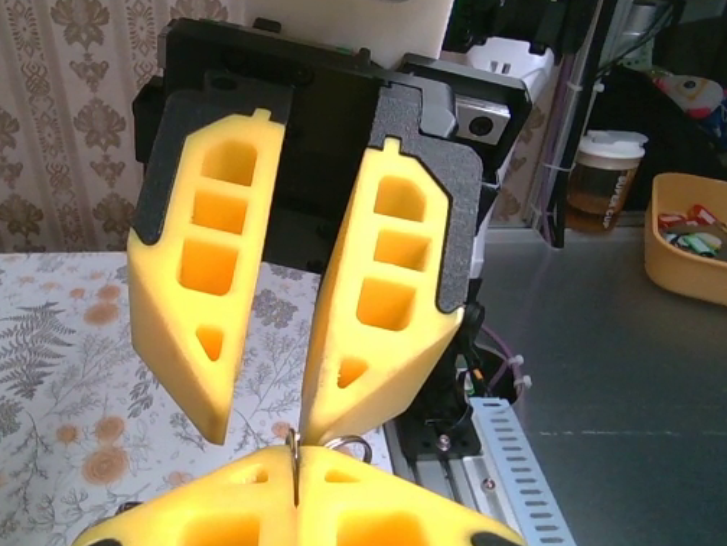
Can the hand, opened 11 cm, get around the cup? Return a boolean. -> true
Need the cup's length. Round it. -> 14 cm
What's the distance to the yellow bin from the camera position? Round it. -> 67 cm
